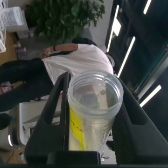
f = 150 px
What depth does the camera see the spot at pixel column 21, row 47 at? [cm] The camera is 317.0 centimetres from the spot at pixel column 21, row 47.
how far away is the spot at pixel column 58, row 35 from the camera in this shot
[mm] Maybe 3059 millimetres.
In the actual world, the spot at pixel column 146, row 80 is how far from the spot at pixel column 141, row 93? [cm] Somewhere around 65.0 centimetres.
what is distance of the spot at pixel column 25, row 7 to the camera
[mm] That's 2817 millimetres.
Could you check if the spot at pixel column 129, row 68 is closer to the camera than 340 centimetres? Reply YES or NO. NO.
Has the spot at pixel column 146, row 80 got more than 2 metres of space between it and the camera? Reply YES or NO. YES.
